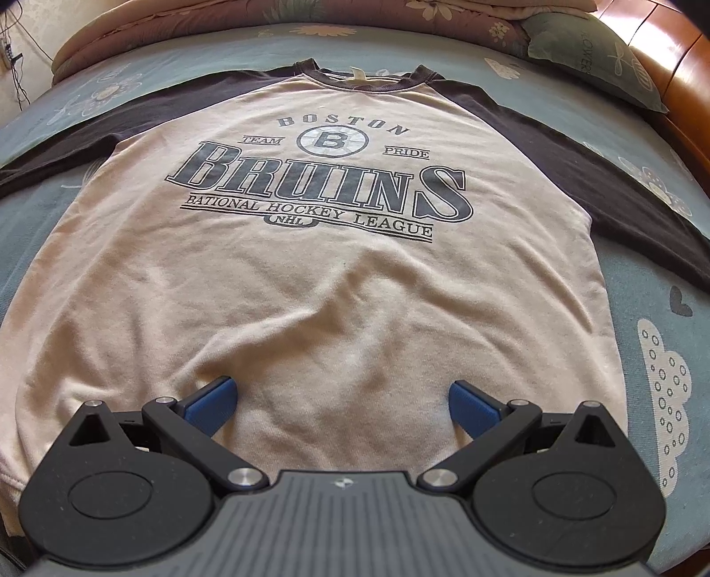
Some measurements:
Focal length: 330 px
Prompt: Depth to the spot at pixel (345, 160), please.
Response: 24.4 cm

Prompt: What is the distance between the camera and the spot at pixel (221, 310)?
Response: 16.6 cm

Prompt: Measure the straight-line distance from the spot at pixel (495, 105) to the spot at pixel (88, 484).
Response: 46.6 cm

